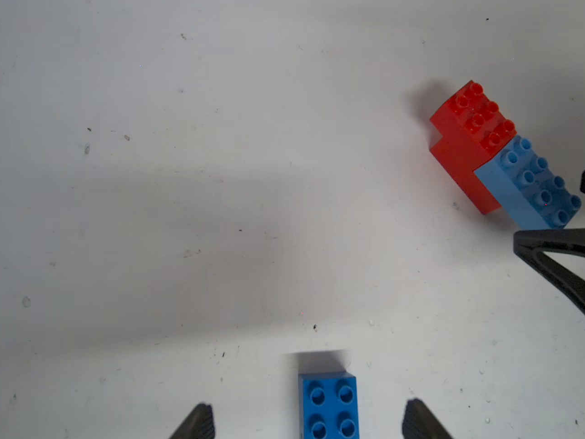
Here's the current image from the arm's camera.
How far does the hand need to go straight ahead to be even with the studs-up blue brick near (517,177)? Measure in inches.
5.4 inches
What's the image-vertical offset of the studs-up blue brick near (517,177) from the gripper's line in the wrist camera? Measure in inches.
up: 1.2 inches
Is the studs-up blue brick near (517,177) left or right of the robot hand?
right
